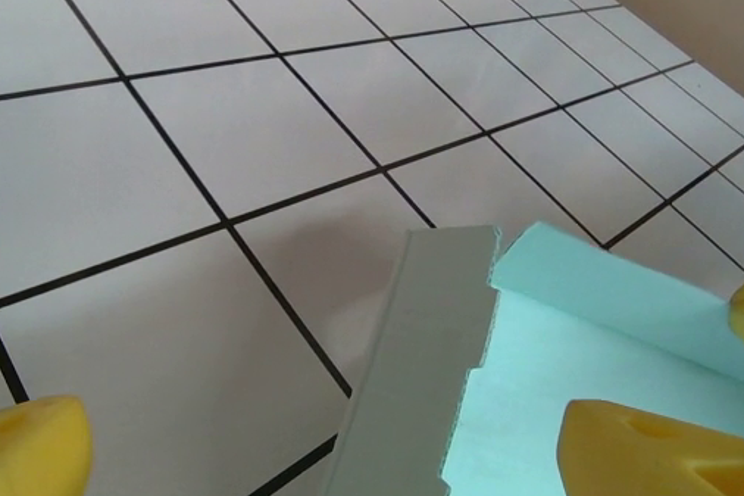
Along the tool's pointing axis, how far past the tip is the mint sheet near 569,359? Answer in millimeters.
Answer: 96 millimeters
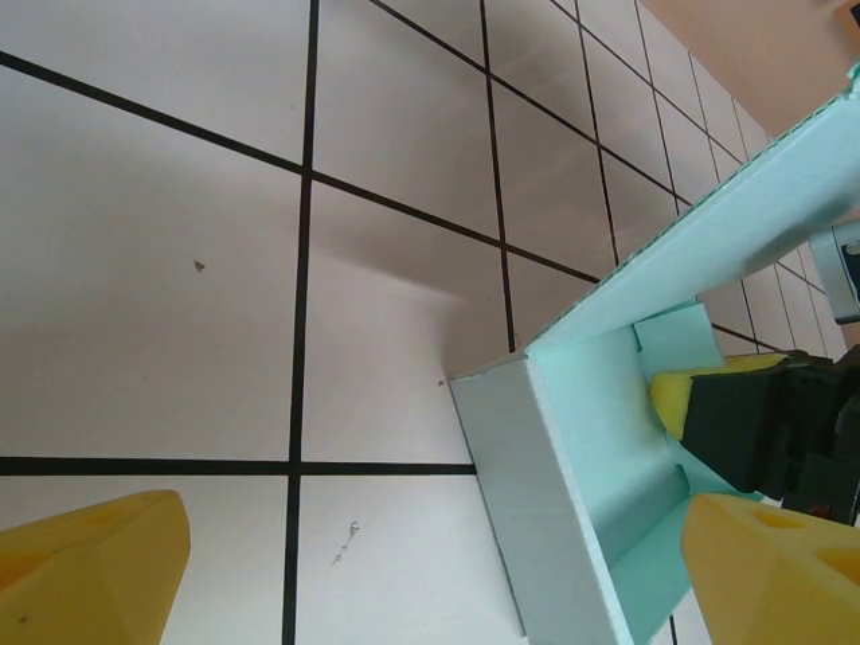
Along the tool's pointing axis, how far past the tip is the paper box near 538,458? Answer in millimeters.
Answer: 69 millimeters
